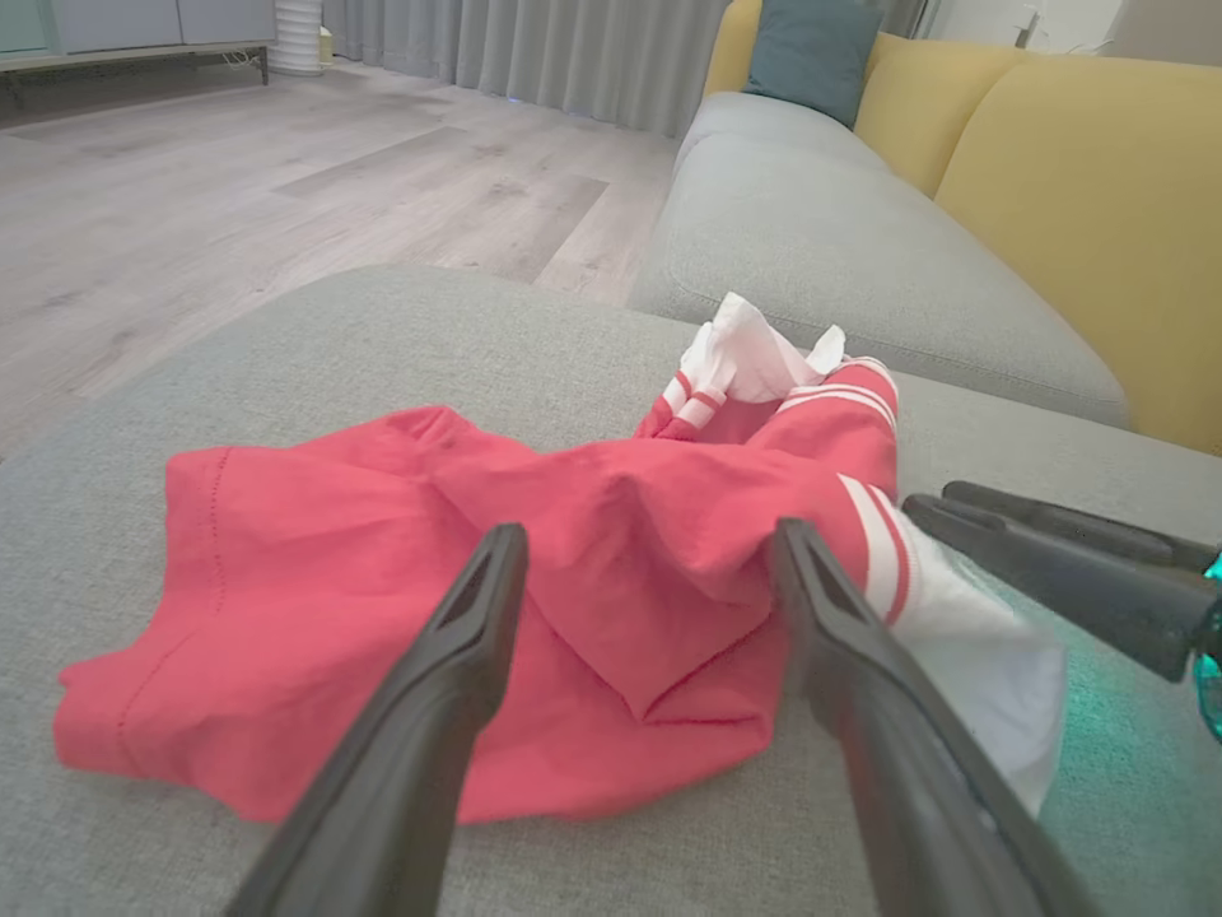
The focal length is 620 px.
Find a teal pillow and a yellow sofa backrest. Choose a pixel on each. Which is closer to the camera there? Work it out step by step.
Teal pillow: at (814, 46), depth ≈ 229.5 cm
Yellow sofa backrest: at (1214, 205), depth ≈ 66.4 cm
Depths: 66.4 < 229.5
Answer: yellow sofa backrest
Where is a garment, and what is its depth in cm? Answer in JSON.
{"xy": [326, 530], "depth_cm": 20.1}
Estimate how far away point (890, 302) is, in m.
0.66
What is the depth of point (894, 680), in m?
0.07
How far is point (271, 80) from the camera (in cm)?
254.8
